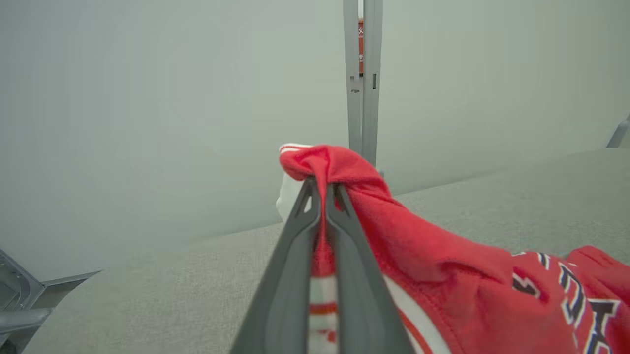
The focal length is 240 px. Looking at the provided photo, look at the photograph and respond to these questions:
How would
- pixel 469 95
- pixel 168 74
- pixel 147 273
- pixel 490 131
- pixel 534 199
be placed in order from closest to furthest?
1. pixel 147 273
2. pixel 534 199
3. pixel 168 74
4. pixel 469 95
5. pixel 490 131

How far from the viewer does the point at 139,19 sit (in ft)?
1.36

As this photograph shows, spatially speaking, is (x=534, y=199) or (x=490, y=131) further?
(x=490, y=131)

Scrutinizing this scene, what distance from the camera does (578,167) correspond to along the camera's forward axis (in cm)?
41.5

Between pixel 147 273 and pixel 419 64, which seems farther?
pixel 419 64

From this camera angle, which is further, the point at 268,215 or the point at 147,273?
the point at 268,215

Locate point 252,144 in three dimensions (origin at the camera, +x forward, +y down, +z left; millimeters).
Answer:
(576, -54, 149)

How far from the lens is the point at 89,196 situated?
57.6 cm

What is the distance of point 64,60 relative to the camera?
42.5 cm

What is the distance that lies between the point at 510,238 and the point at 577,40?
2.149 feet

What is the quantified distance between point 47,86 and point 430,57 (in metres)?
0.80

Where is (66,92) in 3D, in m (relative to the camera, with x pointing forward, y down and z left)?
(0.452, -0.147, 0.495)

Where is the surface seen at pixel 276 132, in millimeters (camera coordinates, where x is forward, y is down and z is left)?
(569, -82, 90)

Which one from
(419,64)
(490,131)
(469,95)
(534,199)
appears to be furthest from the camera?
(490,131)

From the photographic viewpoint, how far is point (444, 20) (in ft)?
1.64

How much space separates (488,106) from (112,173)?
3.150ft

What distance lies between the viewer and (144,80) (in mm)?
467

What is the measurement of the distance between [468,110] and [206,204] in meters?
0.74

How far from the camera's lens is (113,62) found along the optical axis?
1.451 feet

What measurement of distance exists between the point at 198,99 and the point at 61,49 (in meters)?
0.25

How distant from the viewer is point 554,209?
324 millimetres

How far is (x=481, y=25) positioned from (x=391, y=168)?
38.9 centimetres

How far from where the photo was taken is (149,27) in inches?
16.71
